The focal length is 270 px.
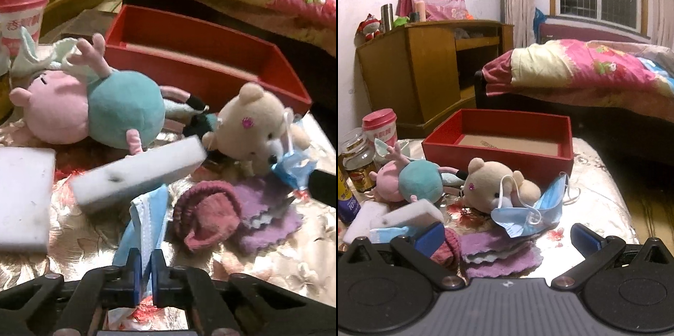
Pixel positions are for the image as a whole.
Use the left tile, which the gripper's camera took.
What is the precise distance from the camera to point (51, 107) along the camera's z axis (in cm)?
21.7

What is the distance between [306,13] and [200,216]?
0.563 metres

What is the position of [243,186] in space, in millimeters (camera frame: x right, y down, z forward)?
(77, 18, 269)

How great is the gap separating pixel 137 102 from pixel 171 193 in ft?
0.300

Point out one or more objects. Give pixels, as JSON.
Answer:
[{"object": "blue face mask", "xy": [145, 224]}]

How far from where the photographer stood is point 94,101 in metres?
0.229

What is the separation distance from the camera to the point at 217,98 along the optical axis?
33.9 centimetres

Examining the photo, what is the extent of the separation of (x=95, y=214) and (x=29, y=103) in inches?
4.67

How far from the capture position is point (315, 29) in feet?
1.712

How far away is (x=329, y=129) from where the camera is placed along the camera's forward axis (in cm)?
77.2

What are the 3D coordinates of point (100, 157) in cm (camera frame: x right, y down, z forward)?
(-6.8, -1.1, 26.7)

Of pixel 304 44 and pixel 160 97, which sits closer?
pixel 160 97

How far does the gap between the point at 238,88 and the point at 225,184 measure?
0.165m

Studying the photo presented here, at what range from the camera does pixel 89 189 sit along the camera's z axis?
0.579 ft

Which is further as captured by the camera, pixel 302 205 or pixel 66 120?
pixel 302 205

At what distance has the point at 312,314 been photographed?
6.0 centimetres

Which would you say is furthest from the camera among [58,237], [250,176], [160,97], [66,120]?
[250,176]

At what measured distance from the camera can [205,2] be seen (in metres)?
0.516
